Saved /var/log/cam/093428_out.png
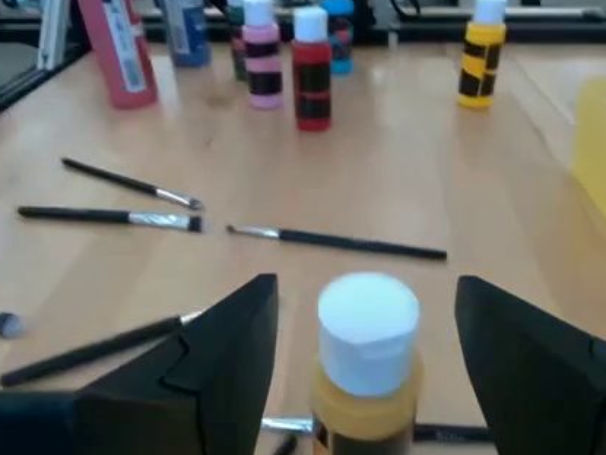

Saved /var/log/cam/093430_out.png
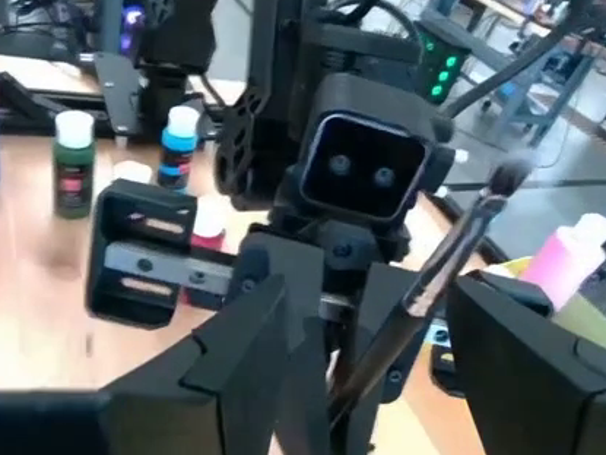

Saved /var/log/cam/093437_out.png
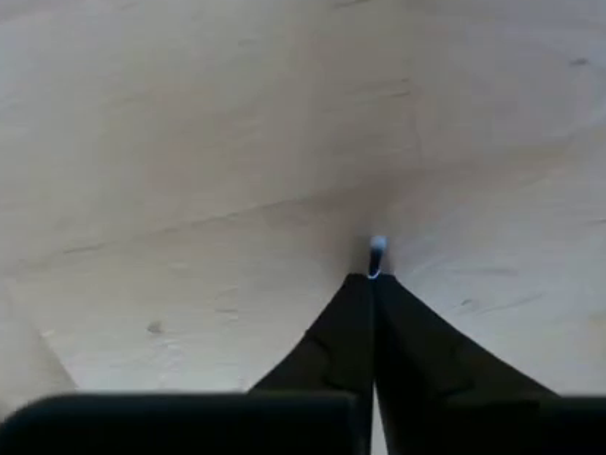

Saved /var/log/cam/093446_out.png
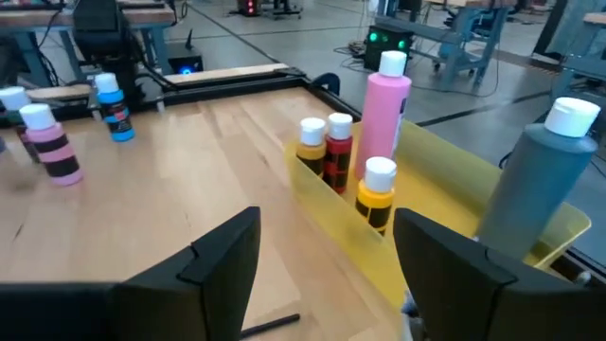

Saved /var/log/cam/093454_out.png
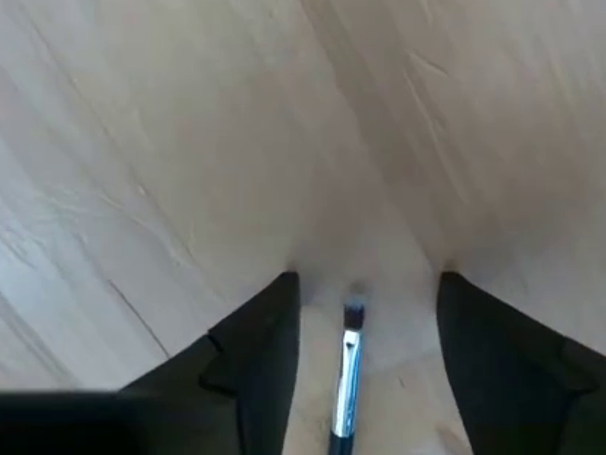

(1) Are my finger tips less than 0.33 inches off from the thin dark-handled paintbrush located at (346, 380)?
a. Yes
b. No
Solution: b
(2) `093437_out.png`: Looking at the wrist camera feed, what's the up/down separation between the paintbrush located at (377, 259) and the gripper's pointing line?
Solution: 0.4 inches up
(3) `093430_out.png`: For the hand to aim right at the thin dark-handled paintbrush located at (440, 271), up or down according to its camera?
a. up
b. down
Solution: a
